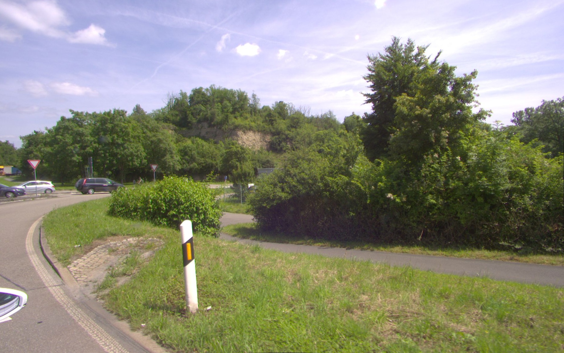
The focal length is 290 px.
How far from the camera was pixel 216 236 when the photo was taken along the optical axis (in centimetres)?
1099

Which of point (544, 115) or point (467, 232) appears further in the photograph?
point (544, 115)

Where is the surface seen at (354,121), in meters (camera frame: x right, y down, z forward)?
(3.32, -2.69, 13.32)

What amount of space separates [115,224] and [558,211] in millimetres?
13168

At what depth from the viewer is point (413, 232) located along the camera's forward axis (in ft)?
35.8

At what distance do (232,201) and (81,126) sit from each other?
3343 cm

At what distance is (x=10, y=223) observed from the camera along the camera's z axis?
34.3 feet

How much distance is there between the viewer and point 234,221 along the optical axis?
23414 millimetres

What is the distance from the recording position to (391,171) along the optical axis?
13.0 meters

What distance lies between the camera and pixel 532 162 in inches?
389

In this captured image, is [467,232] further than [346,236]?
No

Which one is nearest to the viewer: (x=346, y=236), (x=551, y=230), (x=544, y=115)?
(x=551, y=230)

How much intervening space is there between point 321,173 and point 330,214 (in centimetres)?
189

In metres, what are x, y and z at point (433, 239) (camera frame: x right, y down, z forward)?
(5.46, 1.97, 10.40)

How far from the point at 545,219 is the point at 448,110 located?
196 inches

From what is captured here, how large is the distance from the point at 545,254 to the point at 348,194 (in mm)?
6555

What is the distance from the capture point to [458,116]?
1158 cm

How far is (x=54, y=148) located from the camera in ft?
171

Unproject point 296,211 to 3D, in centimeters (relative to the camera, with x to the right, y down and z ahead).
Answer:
(71, 144, 1452)

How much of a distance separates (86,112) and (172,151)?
15.3 metres

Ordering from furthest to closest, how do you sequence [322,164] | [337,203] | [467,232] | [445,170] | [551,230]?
[322,164] > [337,203] > [445,170] > [467,232] > [551,230]

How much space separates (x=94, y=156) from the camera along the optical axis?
162 ft

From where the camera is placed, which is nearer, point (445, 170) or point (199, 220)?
point (199, 220)
